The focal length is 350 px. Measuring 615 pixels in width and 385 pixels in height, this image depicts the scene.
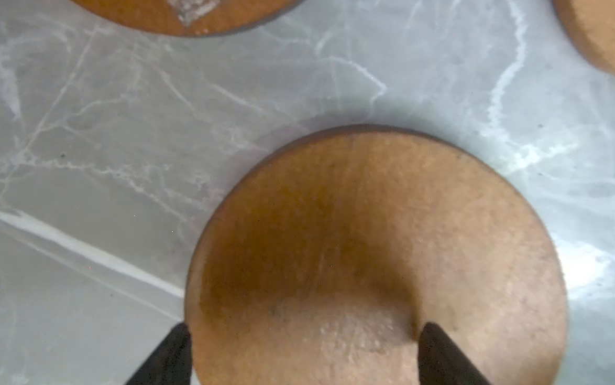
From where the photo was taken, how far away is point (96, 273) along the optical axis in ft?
0.40

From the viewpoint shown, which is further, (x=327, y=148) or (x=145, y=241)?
(x=145, y=241)

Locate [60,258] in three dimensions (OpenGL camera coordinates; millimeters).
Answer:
(-82, -20, -120)

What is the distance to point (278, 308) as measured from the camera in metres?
0.11

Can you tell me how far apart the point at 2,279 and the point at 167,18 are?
0.345 feet

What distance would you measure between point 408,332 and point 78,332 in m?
0.11

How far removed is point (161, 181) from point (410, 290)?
3.14 inches

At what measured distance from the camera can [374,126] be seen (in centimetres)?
9.8

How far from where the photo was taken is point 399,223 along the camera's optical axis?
0.10 meters

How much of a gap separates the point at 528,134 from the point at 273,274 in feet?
0.27

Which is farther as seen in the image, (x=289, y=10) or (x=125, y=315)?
(x=125, y=315)

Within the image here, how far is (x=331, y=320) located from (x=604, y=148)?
8.9 cm

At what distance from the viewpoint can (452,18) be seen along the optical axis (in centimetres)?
8.9

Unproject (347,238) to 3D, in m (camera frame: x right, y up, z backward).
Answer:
(0.011, -0.011, -0.099)

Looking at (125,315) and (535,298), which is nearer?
(535,298)

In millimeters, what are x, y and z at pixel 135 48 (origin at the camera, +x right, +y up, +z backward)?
(-50, 39, -97)

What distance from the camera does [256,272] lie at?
4.10 inches

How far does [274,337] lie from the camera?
11.1cm

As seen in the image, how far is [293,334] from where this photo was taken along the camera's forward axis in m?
0.11

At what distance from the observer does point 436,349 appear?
88 mm

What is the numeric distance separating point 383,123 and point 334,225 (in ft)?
0.10
